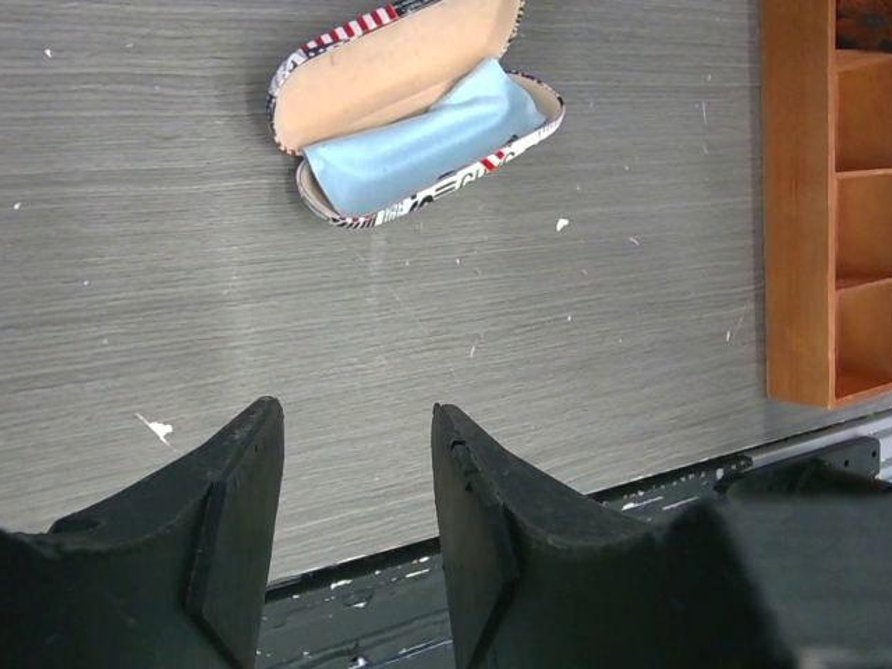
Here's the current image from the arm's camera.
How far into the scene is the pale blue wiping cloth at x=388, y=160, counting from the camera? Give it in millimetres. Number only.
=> 325
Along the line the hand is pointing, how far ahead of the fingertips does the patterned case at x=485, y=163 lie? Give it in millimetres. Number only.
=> 190
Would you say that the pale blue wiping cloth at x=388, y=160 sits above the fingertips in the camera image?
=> yes
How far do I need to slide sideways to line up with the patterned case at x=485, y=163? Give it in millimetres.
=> 66 to the right
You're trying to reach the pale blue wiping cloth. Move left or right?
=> right
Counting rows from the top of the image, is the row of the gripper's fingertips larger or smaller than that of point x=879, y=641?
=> smaller
